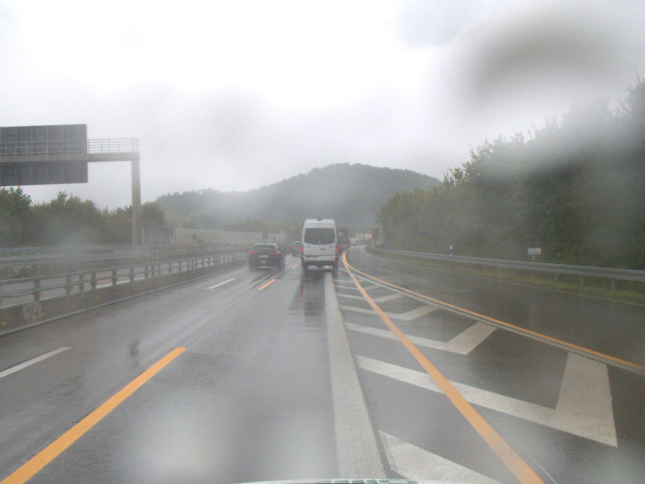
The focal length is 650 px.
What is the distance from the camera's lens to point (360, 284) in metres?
24.1

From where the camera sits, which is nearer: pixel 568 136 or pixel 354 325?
pixel 354 325

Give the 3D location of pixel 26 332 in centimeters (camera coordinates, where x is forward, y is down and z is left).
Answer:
(1068, 140, 482)

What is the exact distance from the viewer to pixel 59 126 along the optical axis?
163 ft

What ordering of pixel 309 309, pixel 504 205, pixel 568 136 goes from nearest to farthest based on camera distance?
pixel 568 136, pixel 309 309, pixel 504 205

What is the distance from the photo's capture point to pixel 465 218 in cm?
4567

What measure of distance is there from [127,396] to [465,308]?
34.2 feet

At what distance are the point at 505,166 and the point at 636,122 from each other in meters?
13.8

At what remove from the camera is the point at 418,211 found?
70.2 m

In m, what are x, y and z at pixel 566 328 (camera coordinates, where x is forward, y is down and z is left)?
(25.31, 3.23, -9.51)

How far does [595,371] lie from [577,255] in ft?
78.6

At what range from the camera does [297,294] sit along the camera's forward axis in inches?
1307

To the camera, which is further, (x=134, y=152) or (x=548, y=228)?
(x=134, y=152)

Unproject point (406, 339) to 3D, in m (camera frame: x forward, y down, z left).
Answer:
(10.41, 1.48, -1.34)

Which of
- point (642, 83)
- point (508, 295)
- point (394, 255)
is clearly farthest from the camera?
point (394, 255)

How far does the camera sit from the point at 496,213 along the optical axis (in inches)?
1552

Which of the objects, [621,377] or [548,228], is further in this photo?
[548,228]

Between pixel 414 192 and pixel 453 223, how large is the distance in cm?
2467

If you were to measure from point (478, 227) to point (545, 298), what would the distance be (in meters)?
17.8

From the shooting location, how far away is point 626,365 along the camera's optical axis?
8.25 m

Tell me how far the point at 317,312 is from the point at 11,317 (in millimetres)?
23069

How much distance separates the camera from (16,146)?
49590 mm

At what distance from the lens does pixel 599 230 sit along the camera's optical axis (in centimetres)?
2717
